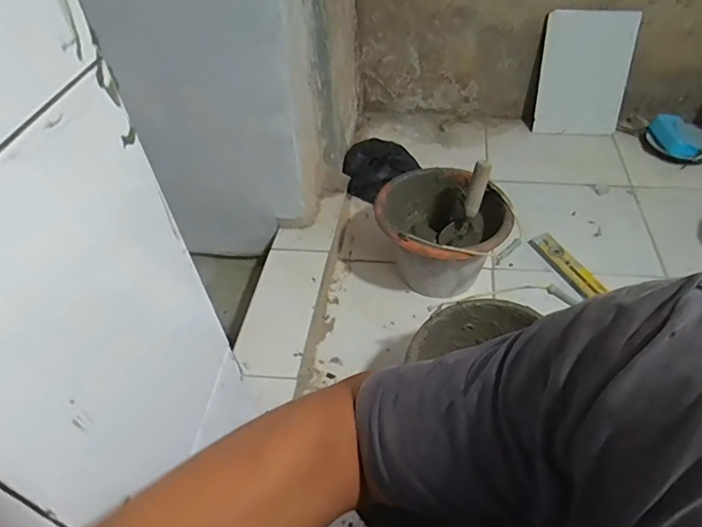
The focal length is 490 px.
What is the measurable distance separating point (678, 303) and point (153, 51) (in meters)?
1.084

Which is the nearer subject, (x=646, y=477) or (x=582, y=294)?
(x=646, y=477)

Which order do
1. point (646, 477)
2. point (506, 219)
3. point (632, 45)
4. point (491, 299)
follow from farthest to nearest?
1. point (632, 45)
2. point (506, 219)
3. point (491, 299)
4. point (646, 477)

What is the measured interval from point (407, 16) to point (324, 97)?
435 mm

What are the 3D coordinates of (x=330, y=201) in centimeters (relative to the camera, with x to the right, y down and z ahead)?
(-5.3, -16.7, 133.9)

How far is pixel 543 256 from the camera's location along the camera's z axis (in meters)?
1.172

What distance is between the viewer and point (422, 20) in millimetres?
1409

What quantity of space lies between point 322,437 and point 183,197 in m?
1.051

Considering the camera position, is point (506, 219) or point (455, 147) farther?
point (455, 147)

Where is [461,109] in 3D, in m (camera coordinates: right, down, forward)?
(0.365, -0.508, 1.591)

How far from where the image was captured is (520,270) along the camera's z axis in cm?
115.6

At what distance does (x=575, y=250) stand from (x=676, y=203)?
1.197ft

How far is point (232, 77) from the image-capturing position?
105.0 centimetres

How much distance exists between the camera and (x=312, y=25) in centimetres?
105.0

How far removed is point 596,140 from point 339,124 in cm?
82.3

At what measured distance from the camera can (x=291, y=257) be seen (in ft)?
3.976

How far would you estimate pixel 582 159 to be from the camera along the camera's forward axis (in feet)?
4.686

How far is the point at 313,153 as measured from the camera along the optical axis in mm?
1241

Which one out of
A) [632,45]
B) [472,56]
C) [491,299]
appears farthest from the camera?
[472,56]

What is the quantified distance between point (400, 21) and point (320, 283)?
83.5cm

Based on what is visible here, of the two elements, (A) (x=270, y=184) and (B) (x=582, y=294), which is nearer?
(B) (x=582, y=294)

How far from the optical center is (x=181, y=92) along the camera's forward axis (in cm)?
108.3

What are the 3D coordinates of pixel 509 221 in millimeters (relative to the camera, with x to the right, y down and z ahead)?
(336, -88, 1016)
